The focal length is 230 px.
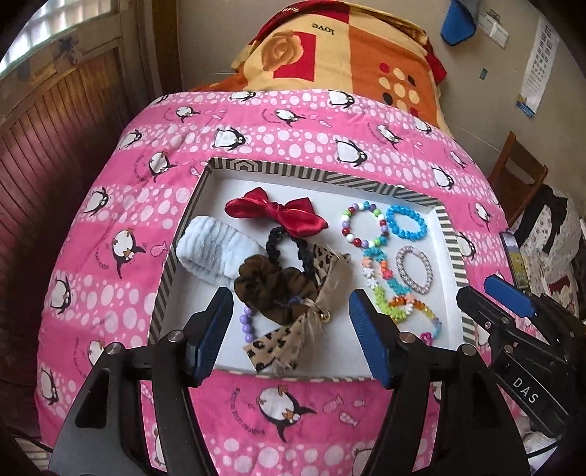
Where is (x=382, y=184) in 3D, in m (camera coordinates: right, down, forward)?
(0.121, -0.073, 0.273)

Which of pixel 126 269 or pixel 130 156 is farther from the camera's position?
pixel 130 156

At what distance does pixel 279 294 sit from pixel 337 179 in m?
0.164

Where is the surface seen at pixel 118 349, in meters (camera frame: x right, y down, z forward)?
(-0.066, 0.042, 0.061)

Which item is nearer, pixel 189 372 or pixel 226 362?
pixel 189 372

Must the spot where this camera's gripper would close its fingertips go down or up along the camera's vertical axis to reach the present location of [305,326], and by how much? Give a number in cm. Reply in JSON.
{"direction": "down", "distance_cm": 3.6}

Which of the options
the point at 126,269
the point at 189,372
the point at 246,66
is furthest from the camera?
the point at 246,66

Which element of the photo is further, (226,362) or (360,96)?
(360,96)

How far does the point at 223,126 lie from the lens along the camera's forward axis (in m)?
0.331

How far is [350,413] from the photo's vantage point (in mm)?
164

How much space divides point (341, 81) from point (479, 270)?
44.8 centimetres

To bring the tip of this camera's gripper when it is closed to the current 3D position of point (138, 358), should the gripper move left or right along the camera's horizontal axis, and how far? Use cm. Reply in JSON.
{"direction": "left", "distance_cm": 5.8}

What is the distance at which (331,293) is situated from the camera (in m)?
0.199

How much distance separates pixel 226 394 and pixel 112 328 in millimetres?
136

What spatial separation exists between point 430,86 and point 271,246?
601mm

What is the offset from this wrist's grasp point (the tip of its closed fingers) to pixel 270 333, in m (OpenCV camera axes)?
(-0.016, 0.043, 0.047)

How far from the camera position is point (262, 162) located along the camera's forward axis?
0.860 feet

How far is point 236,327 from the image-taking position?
19.6 centimetres

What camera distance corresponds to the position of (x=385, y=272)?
0.242 m

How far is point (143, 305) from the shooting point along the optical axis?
18.9 cm

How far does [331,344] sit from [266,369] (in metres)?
0.070

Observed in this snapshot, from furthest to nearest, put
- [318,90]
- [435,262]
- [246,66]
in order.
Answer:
[246,66] → [318,90] → [435,262]

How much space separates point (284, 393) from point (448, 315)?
21.8 cm

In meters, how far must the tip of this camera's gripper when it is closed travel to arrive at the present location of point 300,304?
0.067

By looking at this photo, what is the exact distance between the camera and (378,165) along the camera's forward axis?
33.4 cm

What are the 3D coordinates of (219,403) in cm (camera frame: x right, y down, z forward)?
(-6.3, 14.7, 15.7)

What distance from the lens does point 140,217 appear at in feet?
0.774
